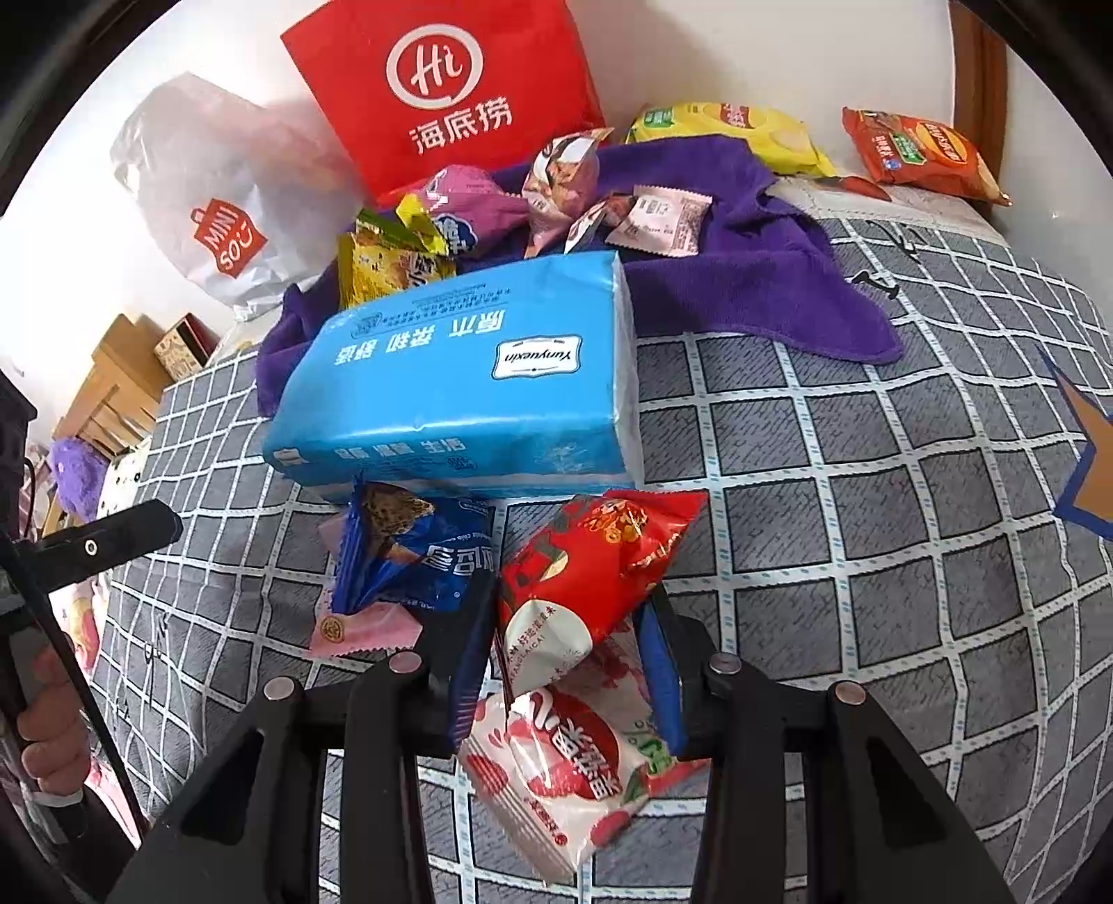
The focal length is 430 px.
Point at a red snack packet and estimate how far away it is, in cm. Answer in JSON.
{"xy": [585, 572], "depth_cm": 9.5}
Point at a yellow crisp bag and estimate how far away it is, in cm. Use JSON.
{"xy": [774, 136], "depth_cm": 25.1}
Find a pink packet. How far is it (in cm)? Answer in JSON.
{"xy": [562, 180], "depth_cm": 19.8}
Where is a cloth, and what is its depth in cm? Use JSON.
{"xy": [883, 510], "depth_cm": 12.8}
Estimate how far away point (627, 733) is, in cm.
10.1
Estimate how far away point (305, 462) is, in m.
0.155
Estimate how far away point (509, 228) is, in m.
0.240
